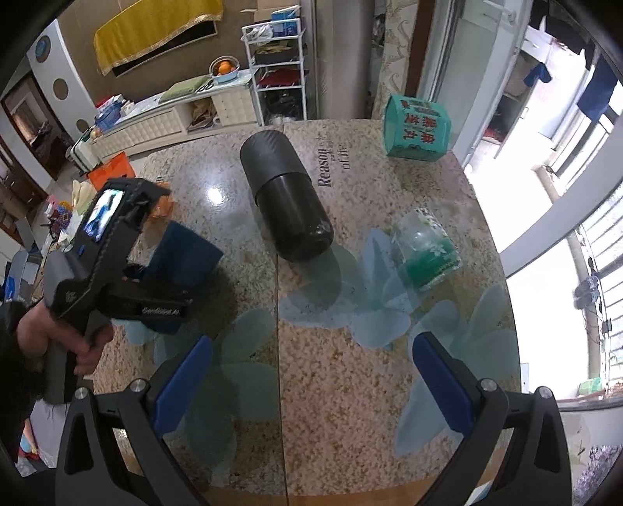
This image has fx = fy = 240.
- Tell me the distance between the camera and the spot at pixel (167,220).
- around 328 millimeters
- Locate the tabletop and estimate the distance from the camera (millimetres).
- (351,374), 236 millimeters
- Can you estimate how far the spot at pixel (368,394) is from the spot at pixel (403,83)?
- around 1478 millimeters
